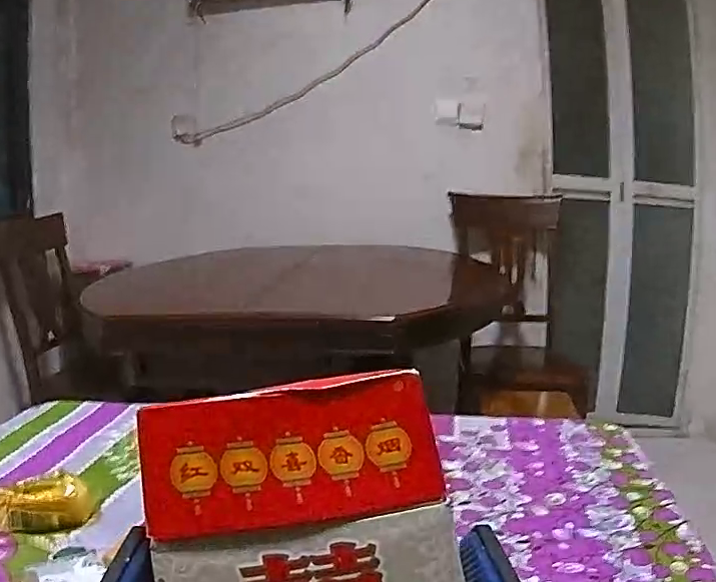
Checking the spot at (398, 535) against the spot at (661, 553), the farther from the camera turns out to be the spot at (661, 553).
The camera depth at the spot at (98, 293) is 1.5m.
In this photo, of the spot at (242, 125) and the spot at (263, 339), the more distant one is the spot at (242, 125).
The estimated depth of the spot at (284, 48) from the camera is 2.2m.
The distance from the spot at (61, 304) to the spot at (263, 339) is 1.2m.
